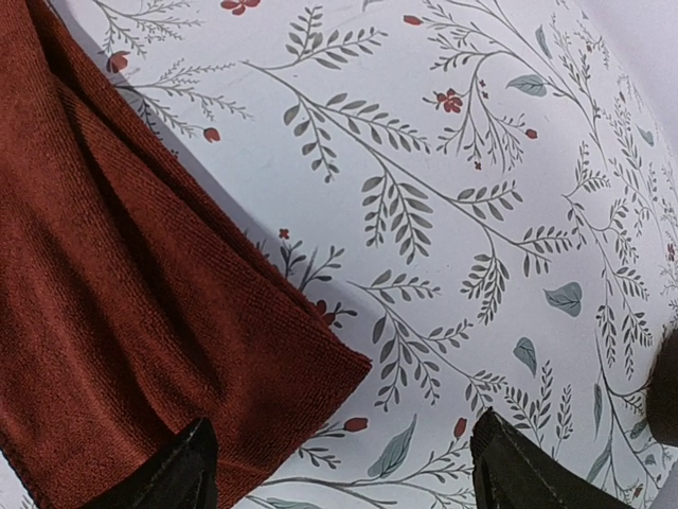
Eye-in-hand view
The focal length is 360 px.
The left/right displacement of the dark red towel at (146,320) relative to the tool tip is 6.5cm to the left.
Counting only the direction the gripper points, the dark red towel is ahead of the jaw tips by 2.3cm.
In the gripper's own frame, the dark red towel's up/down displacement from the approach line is 2.2cm up.
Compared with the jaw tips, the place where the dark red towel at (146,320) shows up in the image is higher.
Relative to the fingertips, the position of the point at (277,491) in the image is lower.
